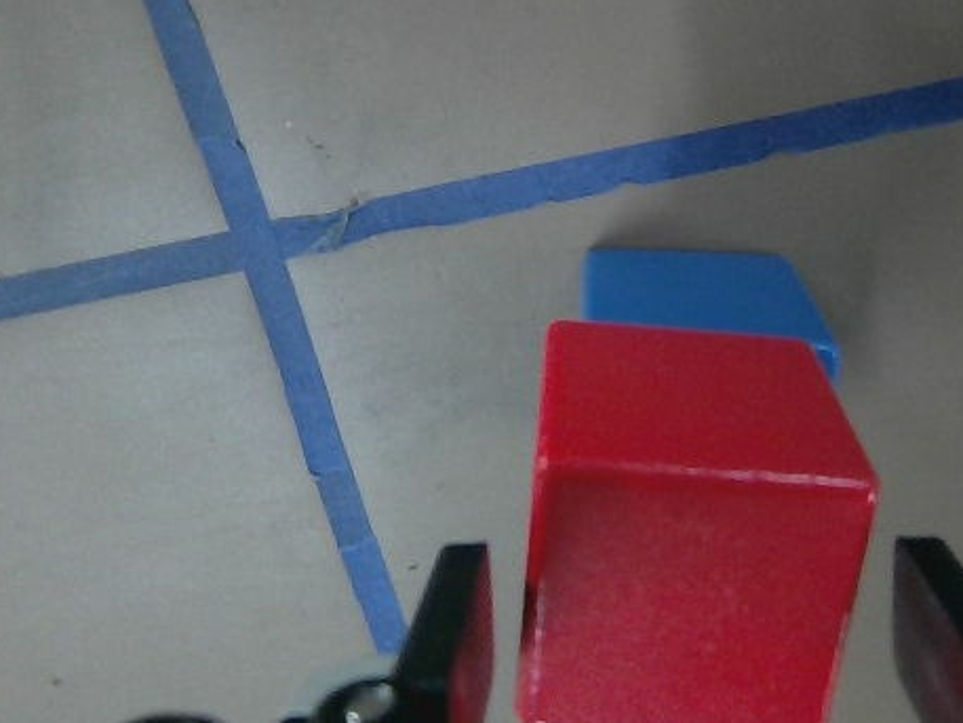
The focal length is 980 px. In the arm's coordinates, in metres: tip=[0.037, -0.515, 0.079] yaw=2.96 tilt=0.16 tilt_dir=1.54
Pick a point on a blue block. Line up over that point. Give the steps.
Blue block: at (713, 291)
Going straight down, the gripper lands at: (689, 586)
Error right in the picture ≈ 0.012 m
Error up in the picture ≈ 0.031 m
Picture right, in the arm's axes = (cos(yaw), sin(yaw)) = (cos(2.96), sin(2.96)) = (-0.984, 0.181)
Picture up, in the arm's axes = (-sin(yaw), cos(yaw)) = (-0.181, -0.984)
Move = error right × picture right + error up × picture up = 0.012 × (-0.984, 0.181) + 0.031 × (-0.181, -0.984) = (-0.017, -0.028) m
New position = tip + move = (0.037, -0.515) + (-0.017, -0.028) = (0.020, -0.543) m
Length of the move = √((-0.017)² + (-0.028)²) = 0.033 m
Already lined up (within 0.02 m)? 0.033 ≥ 0.02, so no
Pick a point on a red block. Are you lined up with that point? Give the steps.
Red block: at (704, 477)
Going straight down, the gripper lands at: (689, 586)
Error right in the picture ≈ 0.001 m
Error up in the picture ≈ 0.029 m
Picture right, in the arm's axes = (cos(yaw), sin(yaw)) = (cos(2.96), sin(2.96)) = (-0.984, 0.181)
Picture up, in the arm's axes = (-sin(yaw), cos(yaw)) = (-0.181, -0.984)
Move = error right × picture right + error up × picture up = 0.001 × (-0.984, 0.181) + 0.029 × (-0.181, -0.984) = (-0.006, -0.028) m
New position = tip + move = (0.037, -0.515) + (-0.006, -0.028) = (0.031, -0.543) m
Length of the move = √((-0.006)² + (-0.028)²) = 0.029 m
Lined up (within 0.02 m)? 0.029 ≥ 0.02, so no
